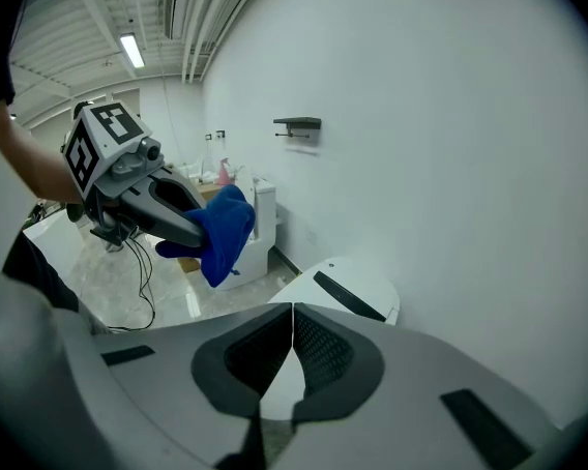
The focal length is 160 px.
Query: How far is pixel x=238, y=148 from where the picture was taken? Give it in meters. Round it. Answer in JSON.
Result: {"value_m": 1.60}
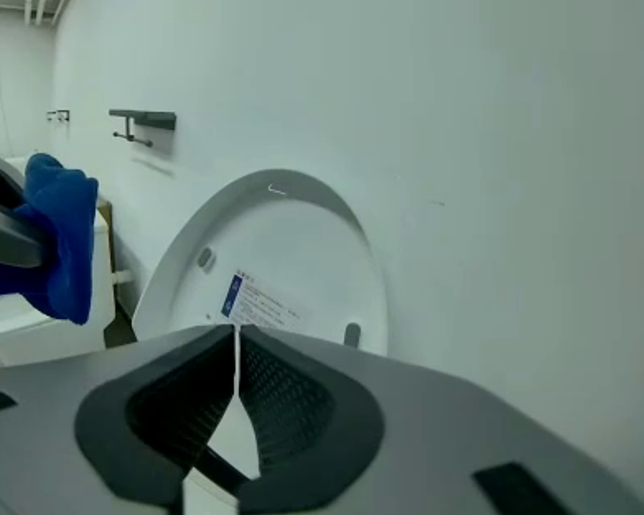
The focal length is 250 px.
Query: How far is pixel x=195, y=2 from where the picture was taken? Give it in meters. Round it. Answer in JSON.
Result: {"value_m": 0.37}
